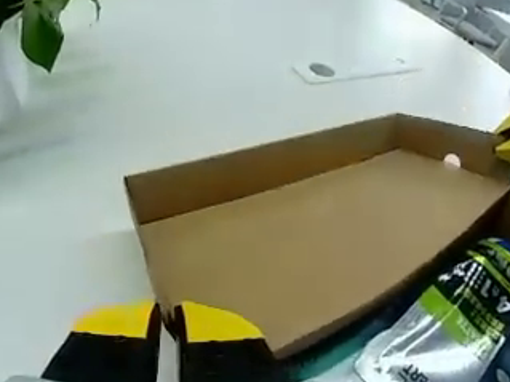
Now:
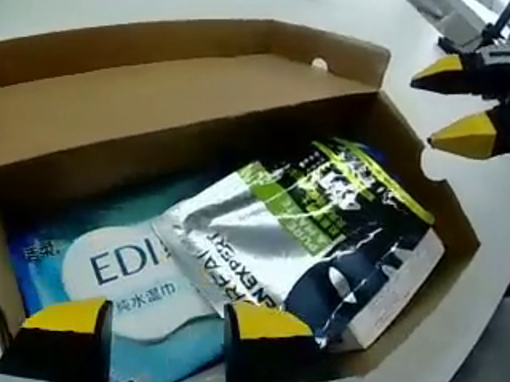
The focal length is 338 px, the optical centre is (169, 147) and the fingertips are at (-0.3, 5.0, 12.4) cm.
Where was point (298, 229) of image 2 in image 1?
[470, 342]
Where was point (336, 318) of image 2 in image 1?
out of view
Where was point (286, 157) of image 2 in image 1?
[451, 273]
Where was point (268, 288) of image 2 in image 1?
out of view
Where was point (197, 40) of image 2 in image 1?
[335, 150]
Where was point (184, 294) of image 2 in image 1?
out of view
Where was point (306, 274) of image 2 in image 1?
[480, 381]
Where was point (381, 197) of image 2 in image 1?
out of view
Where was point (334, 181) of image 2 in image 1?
[491, 287]
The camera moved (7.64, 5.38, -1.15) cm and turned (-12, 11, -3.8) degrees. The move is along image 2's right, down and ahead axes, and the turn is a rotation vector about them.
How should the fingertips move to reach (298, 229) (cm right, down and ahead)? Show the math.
Same point in image 1: (470, 342)
Lens distortion: too large to triangulate
Estimated depth: about 18.5 cm
Right of the camera: about 7.6 cm
Down from the camera: about 4.8 cm
From the fingertips = (right, down, depth) - fingertips = (7.6, 4.8, 18.5) - (-0.3, 5.0, 12.4) = (7.9, -0.2, 6.1) cm
Between the fingers? no
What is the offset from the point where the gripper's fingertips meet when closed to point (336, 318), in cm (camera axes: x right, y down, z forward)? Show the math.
Same point in image 1: out of view, so can't triangulate
Estimated depth: about 14.7 cm
Right of the camera: about 8.9 cm
Down from the camera: about 9.1 cm
From the fingertips = (right, down, depth) - fingertips = (8.9, 9.1, 14.7) - (-0.3, 5.0, 12.4) = (9.2, 4.1, 2.3) cm
Between the fingers? no
